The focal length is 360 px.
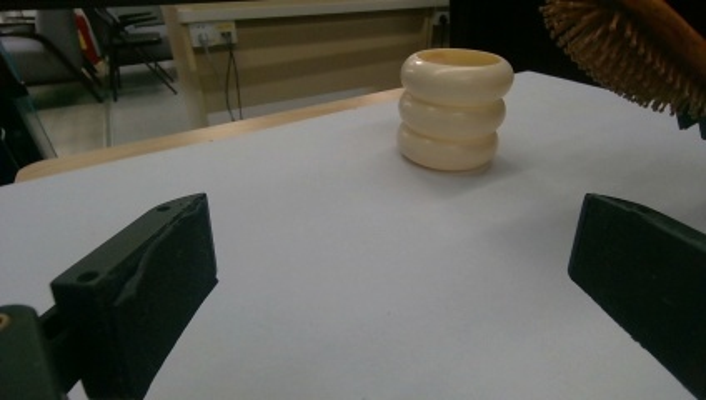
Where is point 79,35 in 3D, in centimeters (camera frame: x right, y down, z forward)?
(-219.2, -131.5, 286.8)

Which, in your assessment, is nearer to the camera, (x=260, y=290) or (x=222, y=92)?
(x=260, y=290)

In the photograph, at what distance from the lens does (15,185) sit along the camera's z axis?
344mm

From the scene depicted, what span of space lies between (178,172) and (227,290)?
0.18m

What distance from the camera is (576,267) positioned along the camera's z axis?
93mm

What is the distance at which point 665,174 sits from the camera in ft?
1.16

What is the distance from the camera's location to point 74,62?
272.7cm

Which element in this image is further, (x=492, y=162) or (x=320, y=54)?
(x=320, y=54)

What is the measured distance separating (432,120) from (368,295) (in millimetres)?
182

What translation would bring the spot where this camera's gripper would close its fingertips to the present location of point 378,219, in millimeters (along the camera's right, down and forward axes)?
(11, 13, 183)

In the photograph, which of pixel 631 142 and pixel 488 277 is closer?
pixel 488 277

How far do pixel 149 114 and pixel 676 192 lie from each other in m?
2.86

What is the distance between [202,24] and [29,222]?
1.32m

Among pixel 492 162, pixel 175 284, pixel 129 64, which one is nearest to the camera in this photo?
pixel 175 284

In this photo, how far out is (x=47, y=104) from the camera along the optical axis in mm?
2784

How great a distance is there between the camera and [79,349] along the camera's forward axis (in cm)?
5.7

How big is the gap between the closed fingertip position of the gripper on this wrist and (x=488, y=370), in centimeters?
12.6

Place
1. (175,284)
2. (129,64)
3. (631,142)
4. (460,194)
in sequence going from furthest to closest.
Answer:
(129,64), (631,142), (460,194), (175,284)

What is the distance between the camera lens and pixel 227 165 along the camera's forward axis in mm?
376

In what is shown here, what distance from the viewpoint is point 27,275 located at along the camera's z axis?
0.794 ft

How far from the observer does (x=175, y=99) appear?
2782mm

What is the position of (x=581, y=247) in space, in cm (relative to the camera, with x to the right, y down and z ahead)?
(5.8, 1.2, 9.1)

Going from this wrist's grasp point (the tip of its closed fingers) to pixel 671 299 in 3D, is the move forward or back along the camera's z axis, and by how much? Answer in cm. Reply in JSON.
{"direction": "back", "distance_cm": 4.2}

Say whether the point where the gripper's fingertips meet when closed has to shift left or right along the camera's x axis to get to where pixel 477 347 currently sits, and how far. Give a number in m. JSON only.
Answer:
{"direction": "right", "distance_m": 0.057}

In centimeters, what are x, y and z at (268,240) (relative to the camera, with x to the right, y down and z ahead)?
(-6.3, 3.1, 27.3)

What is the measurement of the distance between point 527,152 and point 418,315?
0.27 m

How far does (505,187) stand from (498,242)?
87 millimetres
